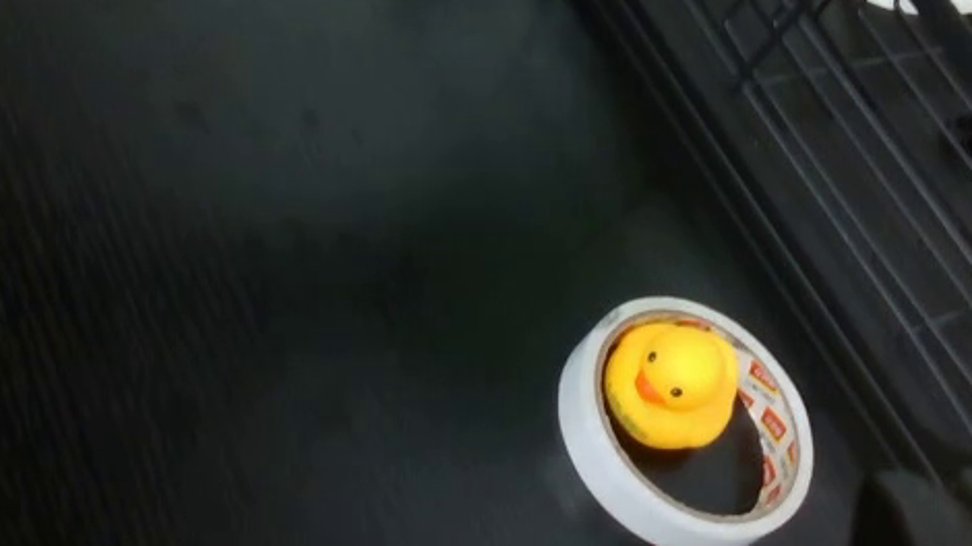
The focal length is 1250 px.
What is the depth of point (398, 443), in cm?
41.6
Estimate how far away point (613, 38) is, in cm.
56.5
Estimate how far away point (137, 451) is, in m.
0.379
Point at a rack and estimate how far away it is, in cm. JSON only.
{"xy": [908, 158], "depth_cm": 58.9}
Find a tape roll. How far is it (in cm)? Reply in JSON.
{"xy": [683, 530], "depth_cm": 42.8}
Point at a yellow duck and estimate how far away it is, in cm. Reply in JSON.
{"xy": [669, 377], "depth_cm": 43.6}
